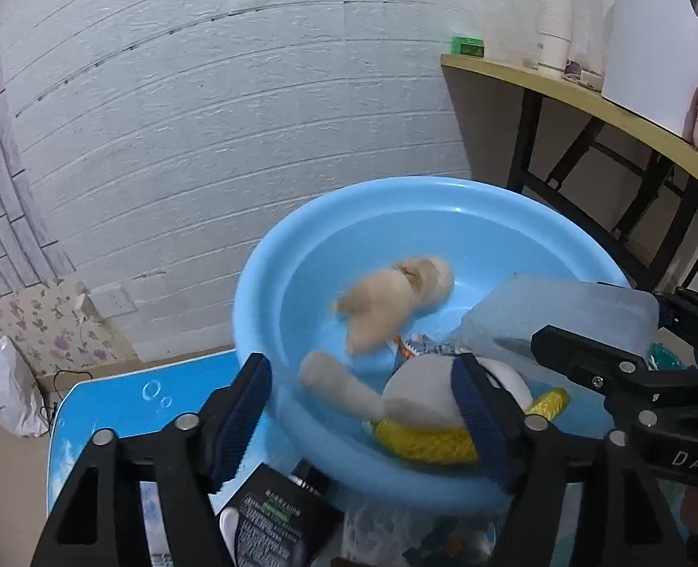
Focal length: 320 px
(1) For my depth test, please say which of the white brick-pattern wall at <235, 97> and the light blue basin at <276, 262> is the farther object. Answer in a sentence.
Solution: Checking the white brick-pattern wall at <235, 97> against the light blue basin at <276, 262>, the farther from the camera turns out to be the white brick-pattern wall.
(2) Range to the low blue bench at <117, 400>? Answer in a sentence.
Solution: The camera sees the low blue bench at <117, 400> at a depth of 21.7 cm.
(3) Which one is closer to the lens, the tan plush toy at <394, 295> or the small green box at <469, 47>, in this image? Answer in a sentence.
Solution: Looking at the tan plush toy at <394, 295> and the small green box at <469, 47>, what sits nearer the lens is the tan plush toy.
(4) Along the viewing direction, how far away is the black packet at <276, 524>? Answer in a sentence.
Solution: In this image, the depth of the black packet at <276, 524> is roughly 13.5 cm.
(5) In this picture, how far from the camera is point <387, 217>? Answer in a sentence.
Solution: From the lens, point <387, 217> is about 26.6 cm away.
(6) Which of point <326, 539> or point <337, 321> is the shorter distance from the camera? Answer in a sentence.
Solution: The nearer to the camera, of point <326, 539> and point <337, 321>, is point <326, 539>.
